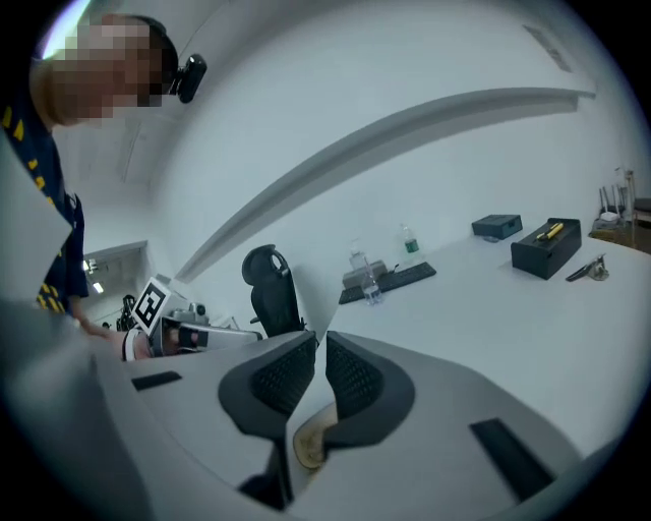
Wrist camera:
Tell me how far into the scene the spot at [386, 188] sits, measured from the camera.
Depth: 76.7 cm.
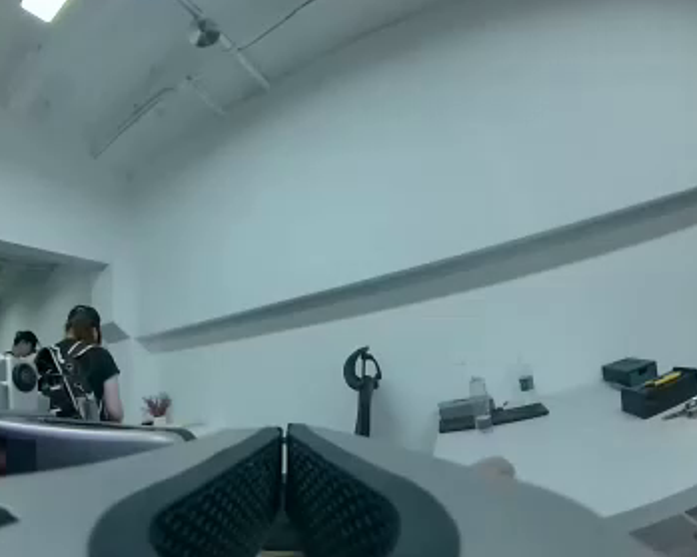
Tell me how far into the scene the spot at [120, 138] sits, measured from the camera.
Depth: 198.8 cm.
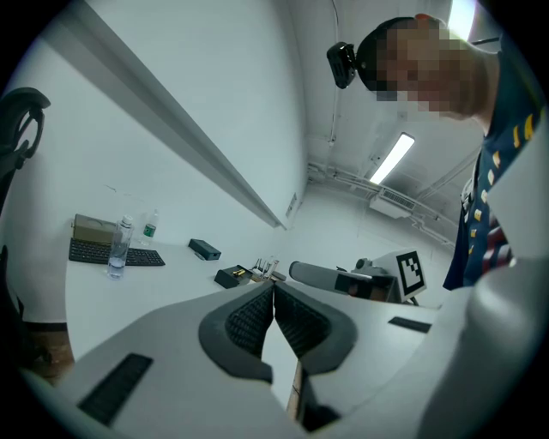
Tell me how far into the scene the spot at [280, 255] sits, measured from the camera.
Depth: 326.0 cm.
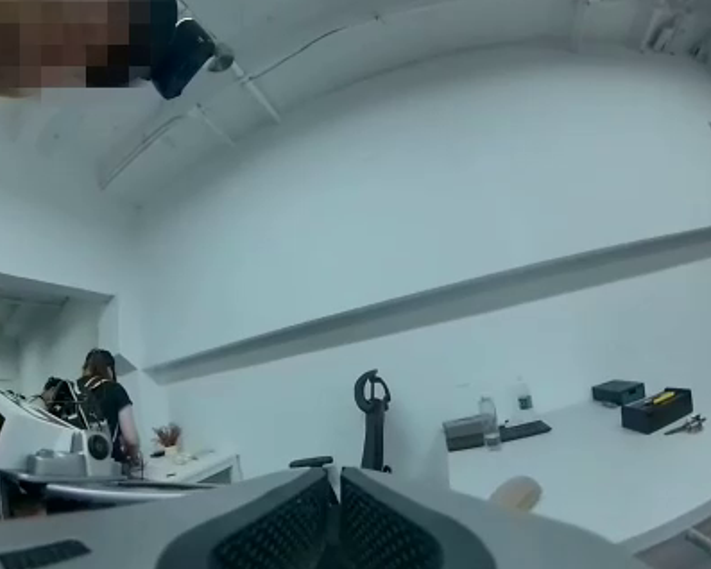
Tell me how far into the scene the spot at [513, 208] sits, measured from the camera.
Depth: 126.4 cm.
